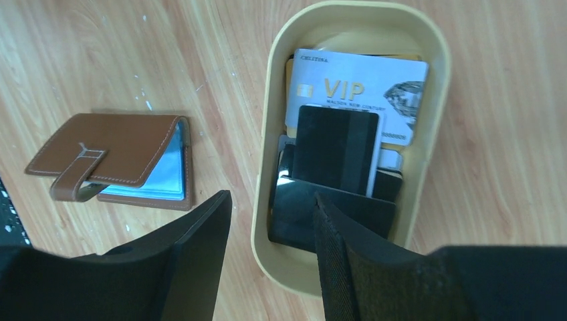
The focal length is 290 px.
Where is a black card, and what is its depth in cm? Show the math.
Location: (335, 138)
Edges: (295, 141), (372, 154)
Span in the image = sqrt((372 - 295)**2 + (154 - 141)**2) = 78 px
Real span ~ 5.3 cm
Depth = focal length * real span / span in the image = 290 * 5.3 / 78 = 19.7 cm
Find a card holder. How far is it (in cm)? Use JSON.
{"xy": [115, 156], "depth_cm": 20.7}
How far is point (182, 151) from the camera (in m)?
0.243
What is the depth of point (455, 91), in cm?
19.0
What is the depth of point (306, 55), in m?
0.193
